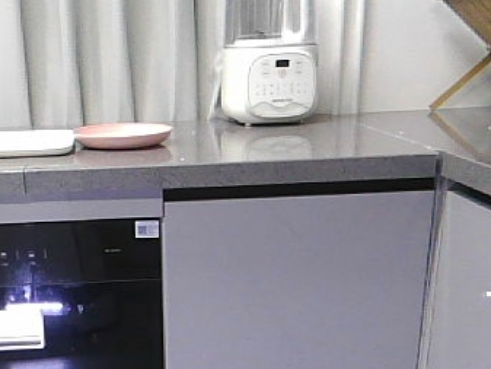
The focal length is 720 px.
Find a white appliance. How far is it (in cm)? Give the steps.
Position in the image: (268, 56)
Edge pixels: (226, 44), (315, 44)
Span in the image = 315 - 226 = 89 px
Real span ≈ 19.4 cm
Depth = focal length × real span / span in the image = 720 × 19.4 / 89 = 156.9 cm
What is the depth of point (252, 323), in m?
1.29
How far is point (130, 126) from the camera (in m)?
1.51
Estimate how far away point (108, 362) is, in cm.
131.7
